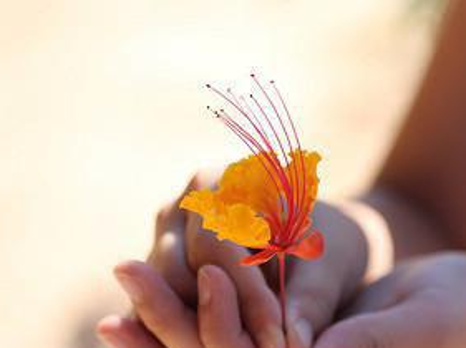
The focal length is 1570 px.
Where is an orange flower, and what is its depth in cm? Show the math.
Location: (262, 183)
Edge pixels: (252, 75), (282, 284)
Size in the image = sqrt((282 - 252)^2 + (284 - 75)^2) = 211 px
Real size: about 7.8 cm
Distance from the camera = focal length * real size / size in the image = 1570 * 7.8 / 211 = 58.0 cm
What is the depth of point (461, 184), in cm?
79.6
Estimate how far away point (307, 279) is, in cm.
62.7
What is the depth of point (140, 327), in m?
0.600
